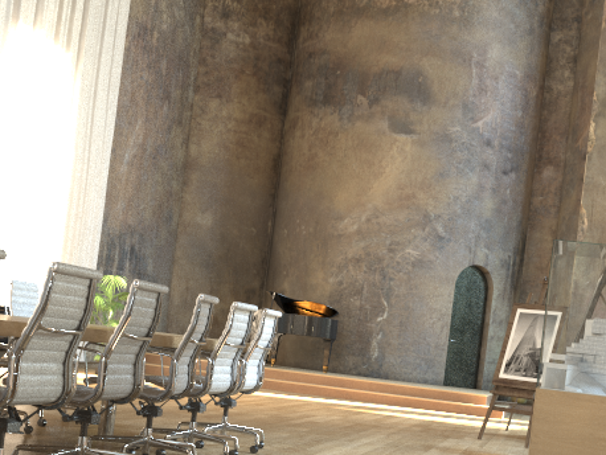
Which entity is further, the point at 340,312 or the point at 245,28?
the point at 245,28

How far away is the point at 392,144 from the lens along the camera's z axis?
21277 millimetres

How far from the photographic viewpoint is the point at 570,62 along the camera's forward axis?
74.6 ft

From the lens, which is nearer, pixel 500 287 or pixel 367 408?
pixel 367 408

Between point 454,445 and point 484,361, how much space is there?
412 inches

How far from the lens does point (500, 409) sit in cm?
1237

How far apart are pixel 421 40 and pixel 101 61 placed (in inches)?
254

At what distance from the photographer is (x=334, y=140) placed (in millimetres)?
21793

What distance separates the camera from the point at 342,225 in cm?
2141

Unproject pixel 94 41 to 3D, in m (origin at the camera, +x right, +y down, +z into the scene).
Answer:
(-3.04, -2.70, 17.47)

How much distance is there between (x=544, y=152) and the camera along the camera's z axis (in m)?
22.6

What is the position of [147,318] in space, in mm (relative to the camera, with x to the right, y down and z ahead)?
(-781, 458, 5869)

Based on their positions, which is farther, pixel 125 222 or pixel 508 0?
pixel 508 0

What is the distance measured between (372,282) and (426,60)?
4153 mm

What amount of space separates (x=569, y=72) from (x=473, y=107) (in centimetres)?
256

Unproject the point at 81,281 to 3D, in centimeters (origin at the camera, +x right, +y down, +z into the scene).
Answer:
(-94, 23, 500)

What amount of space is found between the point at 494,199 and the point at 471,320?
230 cm

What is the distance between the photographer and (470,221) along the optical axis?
2130 centimetres

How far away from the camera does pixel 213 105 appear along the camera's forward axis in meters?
22.6

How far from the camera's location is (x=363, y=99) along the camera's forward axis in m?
21.6

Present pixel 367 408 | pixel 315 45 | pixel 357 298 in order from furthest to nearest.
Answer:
pixel 315 45 > pixel 357 298 > pixel 367 408

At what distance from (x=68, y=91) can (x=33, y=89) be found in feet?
4.07

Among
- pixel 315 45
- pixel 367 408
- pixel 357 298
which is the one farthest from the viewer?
pixel 315 45
